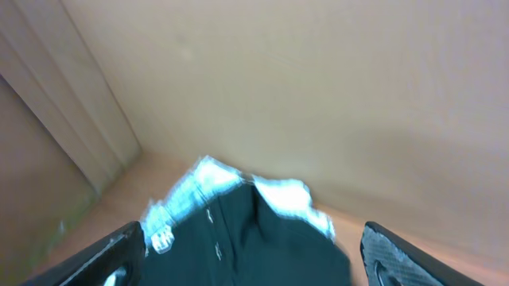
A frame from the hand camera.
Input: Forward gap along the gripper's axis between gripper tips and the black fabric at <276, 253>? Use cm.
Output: About 11.9 centimetres along the axis.
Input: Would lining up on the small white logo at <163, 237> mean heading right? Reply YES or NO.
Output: NO
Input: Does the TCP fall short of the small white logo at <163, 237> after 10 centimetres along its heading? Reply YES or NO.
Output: YES
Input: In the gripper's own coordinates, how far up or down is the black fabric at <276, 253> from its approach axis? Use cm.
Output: Move 14.7 centimetres down.
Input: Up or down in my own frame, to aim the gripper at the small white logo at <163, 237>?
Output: Move down.
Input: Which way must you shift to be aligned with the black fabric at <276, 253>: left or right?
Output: The answer is right.
